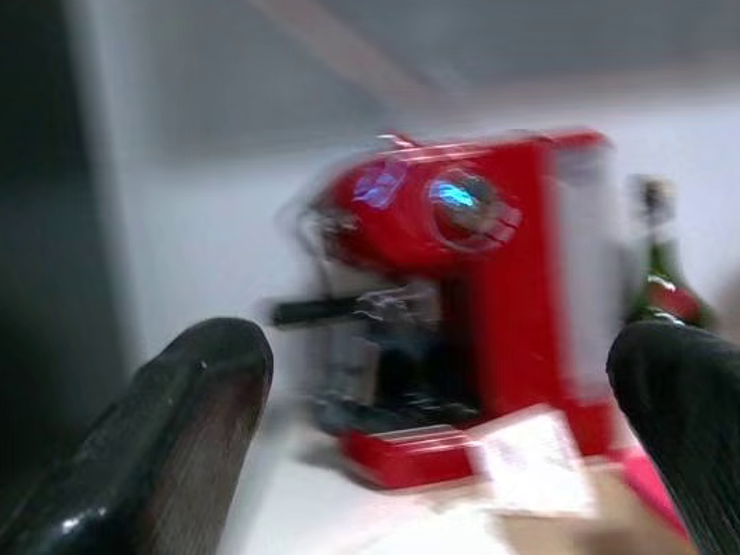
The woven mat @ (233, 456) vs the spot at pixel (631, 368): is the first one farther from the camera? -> not in this picture
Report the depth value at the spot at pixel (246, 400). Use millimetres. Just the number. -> 86
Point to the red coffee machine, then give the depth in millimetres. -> (494, 300), 447 mm
